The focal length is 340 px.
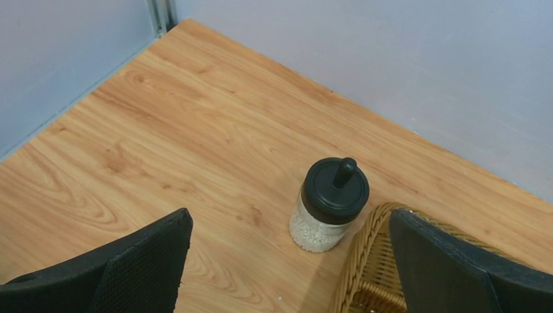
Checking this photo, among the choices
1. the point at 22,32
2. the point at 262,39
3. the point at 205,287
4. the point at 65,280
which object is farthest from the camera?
the point at 262,39

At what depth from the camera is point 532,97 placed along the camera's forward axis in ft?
1.241

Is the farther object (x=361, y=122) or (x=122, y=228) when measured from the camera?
(x=361, y=122)

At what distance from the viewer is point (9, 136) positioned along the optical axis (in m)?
0.462

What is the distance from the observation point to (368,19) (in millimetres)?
421

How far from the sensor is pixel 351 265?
32.4 cm

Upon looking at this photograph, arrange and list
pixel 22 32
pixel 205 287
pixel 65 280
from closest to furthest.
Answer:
pixel 65 280 < pixel 205 287 < pixel 22 32

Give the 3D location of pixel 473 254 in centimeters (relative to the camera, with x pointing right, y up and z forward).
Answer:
(5.6, -2.8, 9.2)

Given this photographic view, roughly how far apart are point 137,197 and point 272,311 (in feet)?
0.667

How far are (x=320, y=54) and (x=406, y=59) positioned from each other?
125 mm

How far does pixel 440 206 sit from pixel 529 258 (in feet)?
0.416

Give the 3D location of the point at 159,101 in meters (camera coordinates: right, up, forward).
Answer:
(-0.163, 0.076, 0.486)

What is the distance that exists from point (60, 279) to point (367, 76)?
1.523ft

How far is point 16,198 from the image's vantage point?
0.391 m

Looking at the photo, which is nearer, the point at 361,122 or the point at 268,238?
the point at 268,238

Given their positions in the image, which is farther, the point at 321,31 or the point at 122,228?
the point at 321,31

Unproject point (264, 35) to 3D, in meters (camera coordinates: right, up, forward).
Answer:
(-0.018, 0.183, 0.528)

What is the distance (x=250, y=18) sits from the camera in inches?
20.42

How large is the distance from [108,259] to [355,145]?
16.64 inches

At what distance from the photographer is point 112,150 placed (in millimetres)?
437

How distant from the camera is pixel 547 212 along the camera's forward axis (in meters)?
0.450

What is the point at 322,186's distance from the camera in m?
0.313

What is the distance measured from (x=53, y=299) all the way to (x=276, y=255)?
0.335 meters
